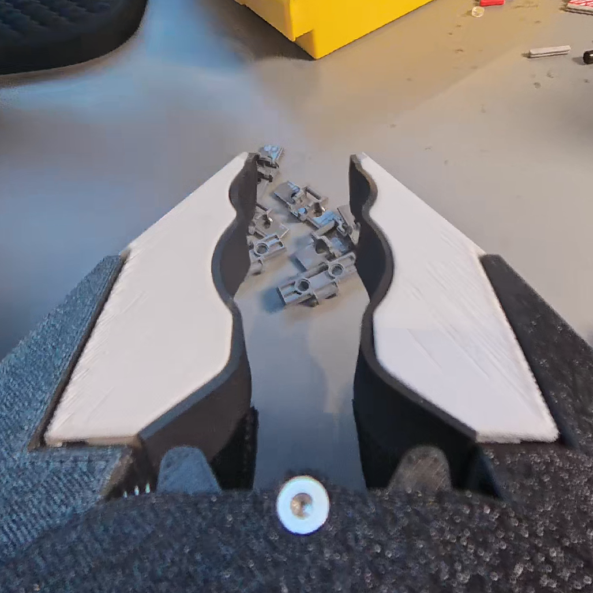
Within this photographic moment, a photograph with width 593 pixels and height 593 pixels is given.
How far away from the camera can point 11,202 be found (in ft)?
0.849

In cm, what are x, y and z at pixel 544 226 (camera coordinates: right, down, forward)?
(11.4, -3.3, 20.7)

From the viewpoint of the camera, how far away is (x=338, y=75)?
0.894 ft

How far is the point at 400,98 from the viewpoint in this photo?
0.843 ft

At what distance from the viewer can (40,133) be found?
0.283 metres

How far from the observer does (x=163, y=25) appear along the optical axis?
1.066ft

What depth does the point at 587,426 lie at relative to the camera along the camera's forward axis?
67 mm

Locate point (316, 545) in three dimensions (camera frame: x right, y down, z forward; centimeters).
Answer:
(0.2, 2.5, 5.5)

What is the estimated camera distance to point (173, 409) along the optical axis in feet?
0.231

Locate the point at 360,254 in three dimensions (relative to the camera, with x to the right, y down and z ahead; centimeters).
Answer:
(1.5, -1.1, 10.9)

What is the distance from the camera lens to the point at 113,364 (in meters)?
0.076

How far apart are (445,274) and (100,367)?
62mm

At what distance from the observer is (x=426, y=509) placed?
5.7cm
